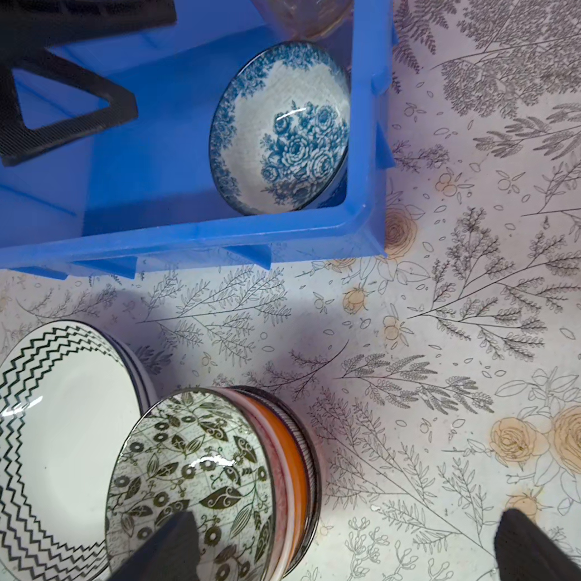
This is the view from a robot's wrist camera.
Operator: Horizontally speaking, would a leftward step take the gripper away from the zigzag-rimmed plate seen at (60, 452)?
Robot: no
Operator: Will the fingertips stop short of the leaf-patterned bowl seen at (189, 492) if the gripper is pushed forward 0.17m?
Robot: no
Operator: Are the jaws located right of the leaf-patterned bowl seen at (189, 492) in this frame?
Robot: yes
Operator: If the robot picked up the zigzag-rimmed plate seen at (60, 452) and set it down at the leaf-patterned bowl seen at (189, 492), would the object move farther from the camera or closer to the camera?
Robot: closer
